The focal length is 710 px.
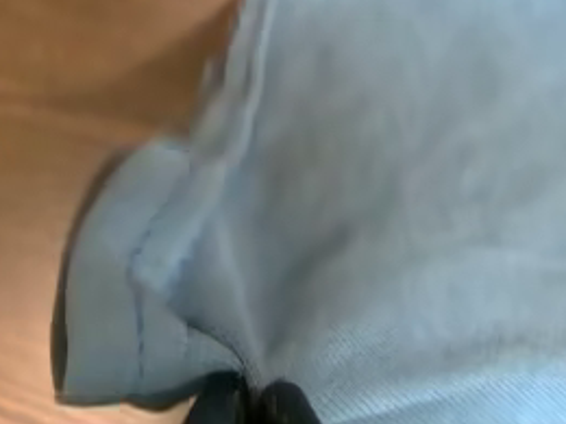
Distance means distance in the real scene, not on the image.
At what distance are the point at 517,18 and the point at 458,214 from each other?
10.1 centimetres

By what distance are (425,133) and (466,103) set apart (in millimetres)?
25

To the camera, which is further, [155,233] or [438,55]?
[155,233]

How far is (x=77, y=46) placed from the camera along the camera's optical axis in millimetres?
347

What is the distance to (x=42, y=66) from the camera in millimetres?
349

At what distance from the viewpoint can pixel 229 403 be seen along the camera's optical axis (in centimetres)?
8.5

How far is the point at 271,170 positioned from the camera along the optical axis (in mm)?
358

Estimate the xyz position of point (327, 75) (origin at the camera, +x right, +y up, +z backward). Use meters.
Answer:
(0.022, 0.068, -0.349)

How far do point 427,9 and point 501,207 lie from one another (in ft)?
0.344

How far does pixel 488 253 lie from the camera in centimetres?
35.8

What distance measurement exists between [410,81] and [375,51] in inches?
0.90

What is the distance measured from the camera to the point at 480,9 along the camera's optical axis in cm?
34.2

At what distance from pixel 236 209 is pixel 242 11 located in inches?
3.93

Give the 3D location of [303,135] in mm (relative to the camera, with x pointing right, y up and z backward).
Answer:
(10, 38, -354)

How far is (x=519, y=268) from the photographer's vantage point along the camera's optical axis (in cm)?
36.1

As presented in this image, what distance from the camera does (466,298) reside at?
14.06 inches

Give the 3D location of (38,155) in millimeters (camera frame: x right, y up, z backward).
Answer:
(-127, 30, -362)

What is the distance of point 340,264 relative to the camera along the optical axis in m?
0.355

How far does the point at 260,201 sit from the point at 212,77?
68mm
